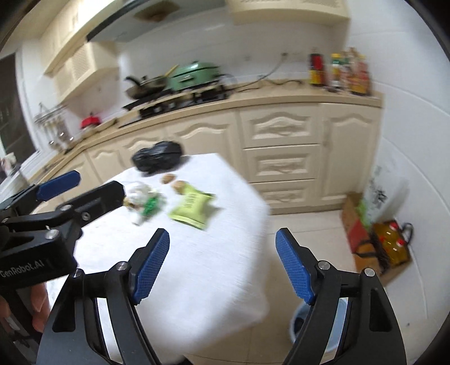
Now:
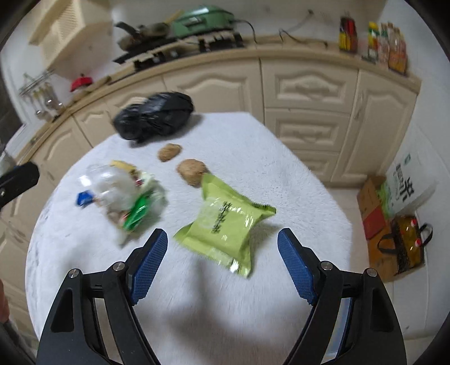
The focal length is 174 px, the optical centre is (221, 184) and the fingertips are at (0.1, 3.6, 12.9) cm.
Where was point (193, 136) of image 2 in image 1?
[183, 169]
